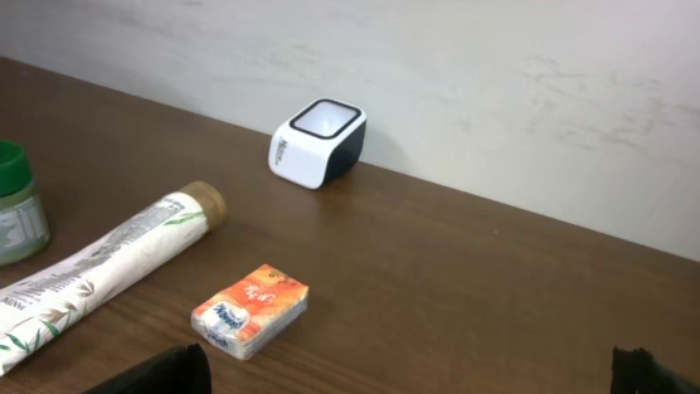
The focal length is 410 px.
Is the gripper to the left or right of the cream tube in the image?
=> Right.
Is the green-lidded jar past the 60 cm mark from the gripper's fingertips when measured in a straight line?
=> No.
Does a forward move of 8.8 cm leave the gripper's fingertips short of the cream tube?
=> Yes.
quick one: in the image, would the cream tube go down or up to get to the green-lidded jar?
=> Up.
